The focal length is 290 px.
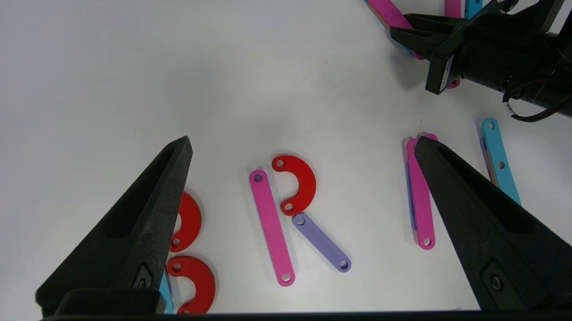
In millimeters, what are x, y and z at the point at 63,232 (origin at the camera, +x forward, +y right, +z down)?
(306, -235, 79)

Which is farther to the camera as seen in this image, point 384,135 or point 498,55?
point 384,135

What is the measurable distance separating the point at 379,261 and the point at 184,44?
13.40 inches

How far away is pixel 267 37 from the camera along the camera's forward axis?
0.341 metres

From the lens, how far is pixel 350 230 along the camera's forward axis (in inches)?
13.21

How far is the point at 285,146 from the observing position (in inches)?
13.15

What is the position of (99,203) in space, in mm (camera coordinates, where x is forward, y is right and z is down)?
(311, -200, 49)

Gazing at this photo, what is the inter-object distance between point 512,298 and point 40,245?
1.297 feet

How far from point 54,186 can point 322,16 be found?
0.360 meters

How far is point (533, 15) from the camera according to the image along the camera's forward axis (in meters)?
0.247

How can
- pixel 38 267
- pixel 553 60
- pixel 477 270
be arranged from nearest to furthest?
pixel 477 270 → pixel 553 60 → pixel 38 267

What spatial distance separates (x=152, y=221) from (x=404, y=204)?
1.053 feet

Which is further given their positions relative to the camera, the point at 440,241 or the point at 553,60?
the point at 440,241

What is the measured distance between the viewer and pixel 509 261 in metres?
0.072

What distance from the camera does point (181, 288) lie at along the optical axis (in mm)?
313

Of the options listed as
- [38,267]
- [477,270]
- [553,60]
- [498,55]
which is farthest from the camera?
[38,267]

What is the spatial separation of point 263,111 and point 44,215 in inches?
10.31

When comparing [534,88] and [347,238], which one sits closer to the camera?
[534,88]

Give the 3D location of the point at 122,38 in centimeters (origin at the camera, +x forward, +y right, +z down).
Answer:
(32.6, -18.3, -13.7)

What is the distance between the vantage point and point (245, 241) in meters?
0.323

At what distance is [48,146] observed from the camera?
311mm

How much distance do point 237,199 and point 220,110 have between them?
104 mm

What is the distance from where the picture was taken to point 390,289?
336mm
